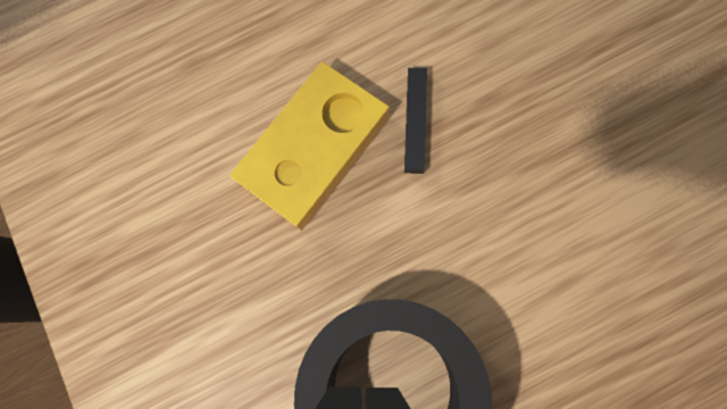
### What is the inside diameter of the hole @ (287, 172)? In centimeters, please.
2 cm

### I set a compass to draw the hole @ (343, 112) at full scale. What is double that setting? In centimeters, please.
3 cm

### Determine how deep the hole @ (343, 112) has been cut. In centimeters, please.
1 cm

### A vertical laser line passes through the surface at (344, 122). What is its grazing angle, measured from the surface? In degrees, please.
90°

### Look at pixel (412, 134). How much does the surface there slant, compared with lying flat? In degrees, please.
0°

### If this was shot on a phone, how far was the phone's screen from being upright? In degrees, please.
77°

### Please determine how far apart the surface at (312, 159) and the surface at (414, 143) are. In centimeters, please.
7 cm

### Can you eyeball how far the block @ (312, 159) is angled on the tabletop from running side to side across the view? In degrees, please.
53°

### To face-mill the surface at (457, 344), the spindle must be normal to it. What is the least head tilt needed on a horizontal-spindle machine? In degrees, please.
90°

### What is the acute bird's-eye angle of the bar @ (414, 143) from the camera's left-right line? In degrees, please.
87°

